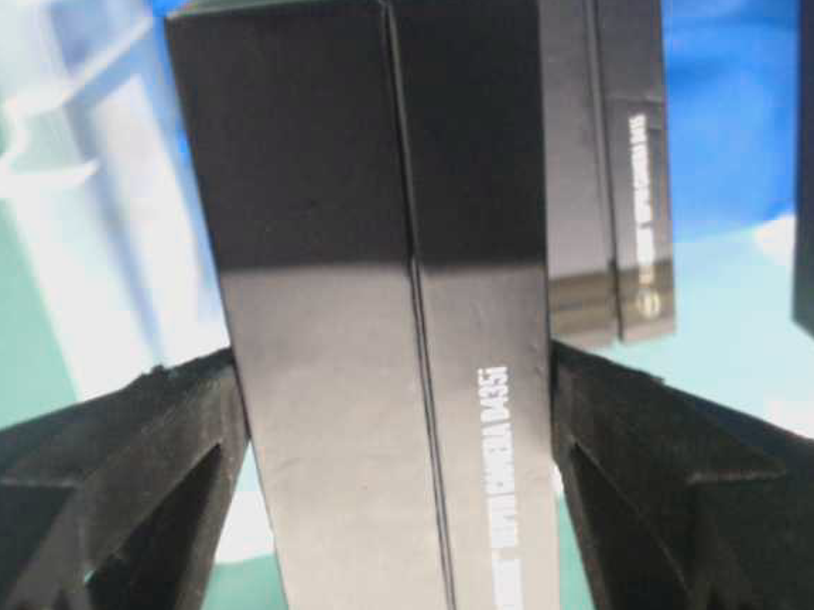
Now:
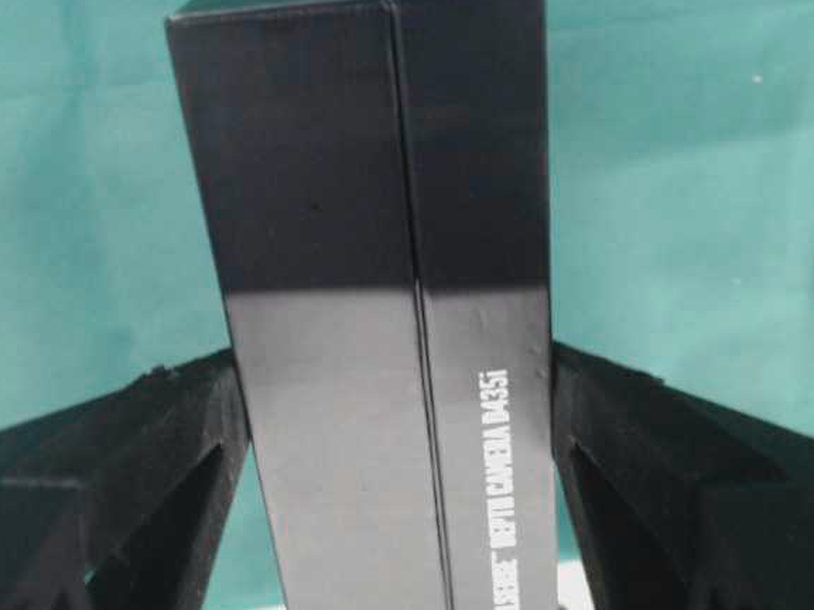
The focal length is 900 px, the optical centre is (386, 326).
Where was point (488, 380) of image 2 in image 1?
moved
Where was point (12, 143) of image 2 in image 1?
hidden
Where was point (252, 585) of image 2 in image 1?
out of view
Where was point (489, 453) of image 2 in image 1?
moved
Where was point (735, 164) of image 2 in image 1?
hidden
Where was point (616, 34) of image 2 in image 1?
hidden
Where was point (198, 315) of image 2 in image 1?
out of view
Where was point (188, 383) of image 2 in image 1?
on the gripper
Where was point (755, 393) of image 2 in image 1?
out of view
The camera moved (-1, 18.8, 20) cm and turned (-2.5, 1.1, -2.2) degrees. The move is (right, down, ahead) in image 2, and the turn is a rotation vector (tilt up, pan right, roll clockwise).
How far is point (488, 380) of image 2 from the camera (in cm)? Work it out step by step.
In image 1: it moved, so can't triangulate
Estimated depth ~ 15.4 cm
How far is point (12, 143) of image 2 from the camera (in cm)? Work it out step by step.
In image 1: hidden, so can't triangulate
Estimated depth ~ 29.5 cm
